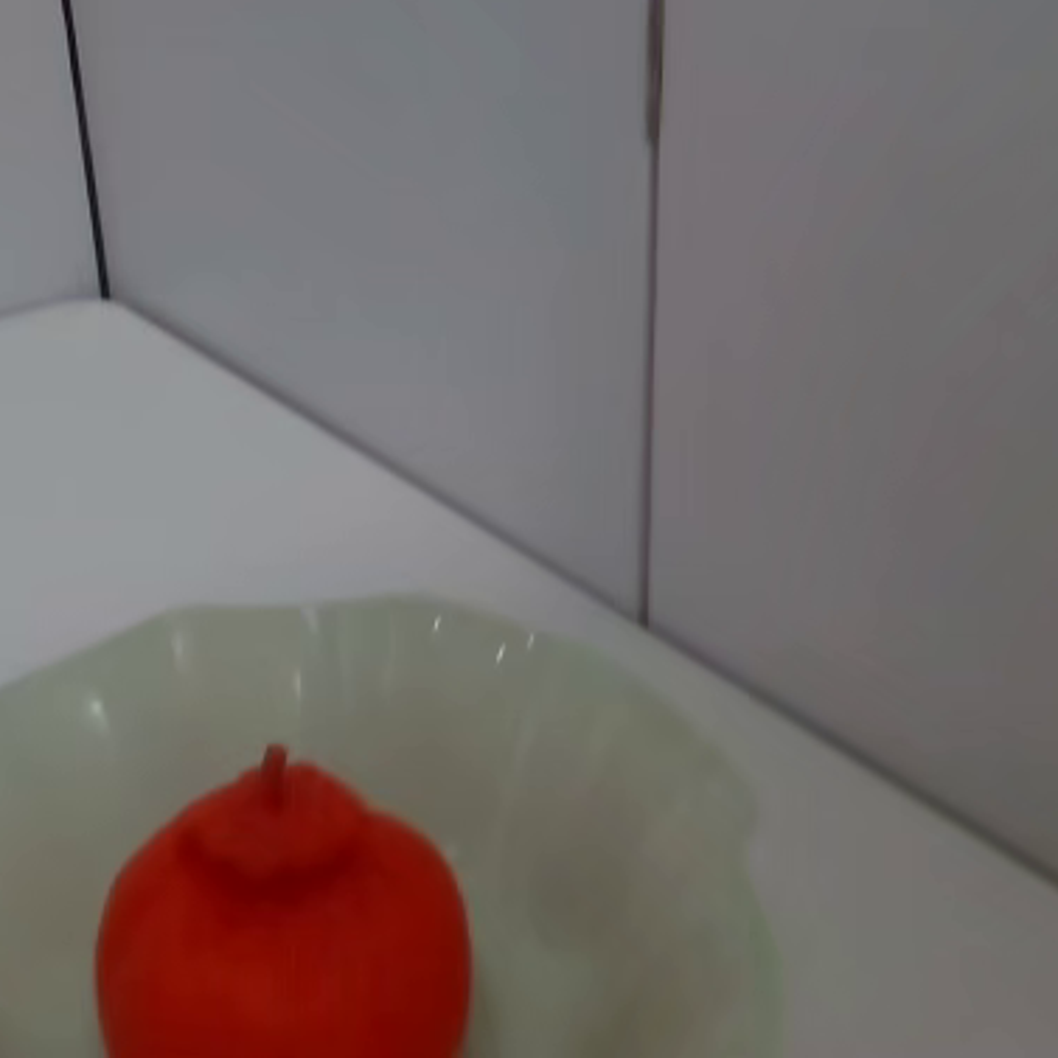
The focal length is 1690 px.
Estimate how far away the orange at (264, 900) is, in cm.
38.0
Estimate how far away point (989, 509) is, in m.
0.43
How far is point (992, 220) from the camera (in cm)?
40.6
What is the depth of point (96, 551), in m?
0.62
